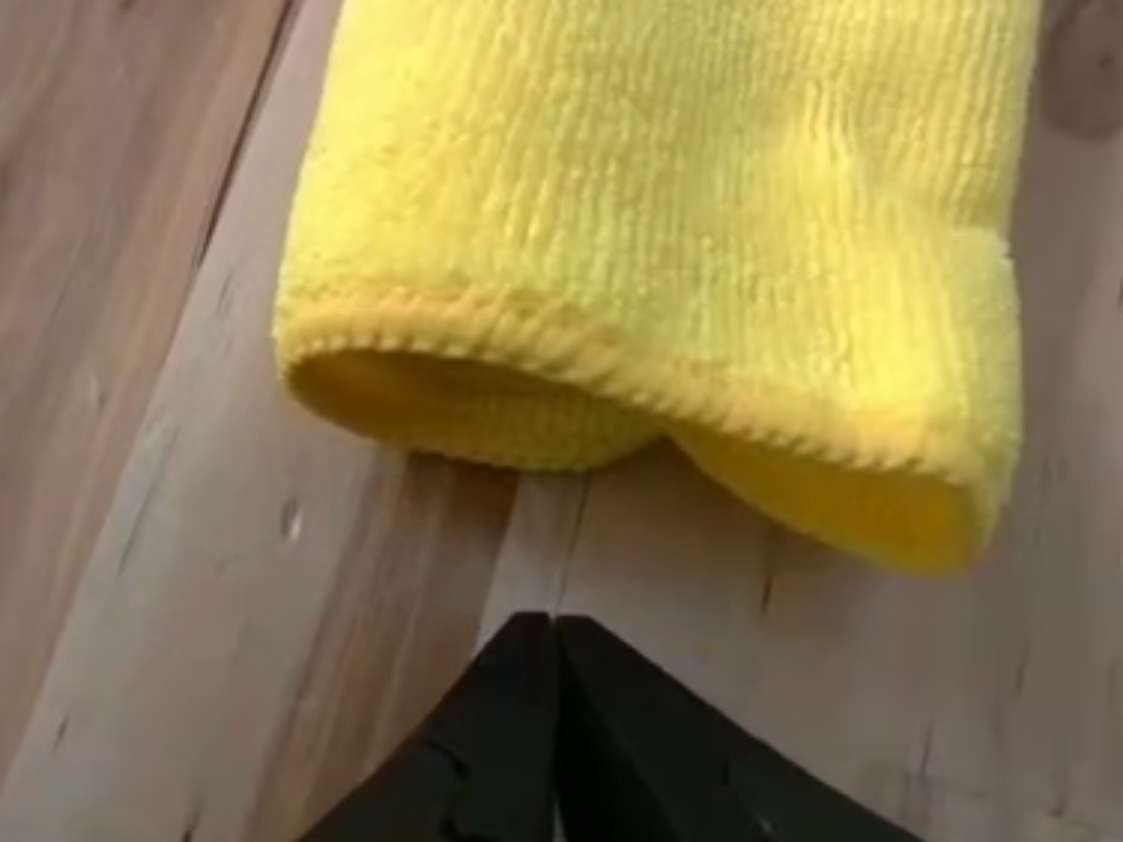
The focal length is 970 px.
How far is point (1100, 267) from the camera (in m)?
0.13
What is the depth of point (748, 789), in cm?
6.6
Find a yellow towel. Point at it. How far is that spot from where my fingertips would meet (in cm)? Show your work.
Where the fingertips would meet: at (568, 665), depth ~ 11.0 cm
Yellow towel: at (661, 174), depth ~ 9.1 cm
Ahead = object depth - fingertip depth = 9.1 - 11.0 = -1.9 cm
Right of the fingertips ~ 0.7 cm
Down from the fingertips ~ -4.9 cm
Distance = sqrt(ahead**2 + right**2 + down**2) = sqrt((-1.9)**2 + 0.7**2 + (-4.9)**2) = 5.3 cm
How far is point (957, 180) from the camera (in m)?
0.10
